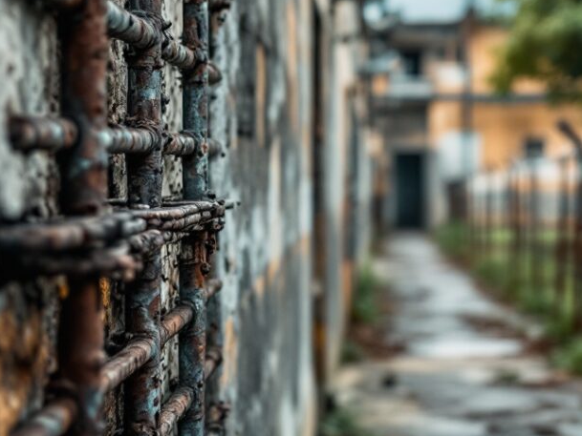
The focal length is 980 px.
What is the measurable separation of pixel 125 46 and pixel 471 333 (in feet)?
28.7

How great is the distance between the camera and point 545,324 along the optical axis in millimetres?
9923

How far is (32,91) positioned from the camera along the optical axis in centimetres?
108

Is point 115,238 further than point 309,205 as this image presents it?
No

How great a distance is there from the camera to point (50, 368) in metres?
1.14

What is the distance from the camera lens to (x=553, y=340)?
29.3 ft

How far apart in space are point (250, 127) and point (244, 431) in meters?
0.85

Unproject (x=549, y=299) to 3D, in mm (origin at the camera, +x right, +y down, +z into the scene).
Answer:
(2961, 930, 11218)

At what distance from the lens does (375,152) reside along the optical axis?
2799 cm

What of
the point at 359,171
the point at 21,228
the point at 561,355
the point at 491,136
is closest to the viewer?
the point at 21,228

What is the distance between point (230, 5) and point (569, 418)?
4.75 meters

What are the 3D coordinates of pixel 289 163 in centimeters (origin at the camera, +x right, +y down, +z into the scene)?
(-1, -22, 401)

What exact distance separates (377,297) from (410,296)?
49cm

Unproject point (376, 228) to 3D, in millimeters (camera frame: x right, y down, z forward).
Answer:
(2246, 273, 25767)

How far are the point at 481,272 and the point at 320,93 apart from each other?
9928 mm

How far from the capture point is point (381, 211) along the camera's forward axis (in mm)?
26744

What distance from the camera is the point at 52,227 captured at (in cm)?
95

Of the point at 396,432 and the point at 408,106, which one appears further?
the point at 408,106

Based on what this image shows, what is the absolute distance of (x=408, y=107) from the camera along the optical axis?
101 feet

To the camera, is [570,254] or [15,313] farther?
[570,254]

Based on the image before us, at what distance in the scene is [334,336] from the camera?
763 cm

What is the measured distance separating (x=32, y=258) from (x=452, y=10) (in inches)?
1340

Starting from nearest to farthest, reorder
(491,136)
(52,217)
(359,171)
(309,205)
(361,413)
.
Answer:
(52,217) → (309,205) → (361,413) → (359,171) → (491,136)
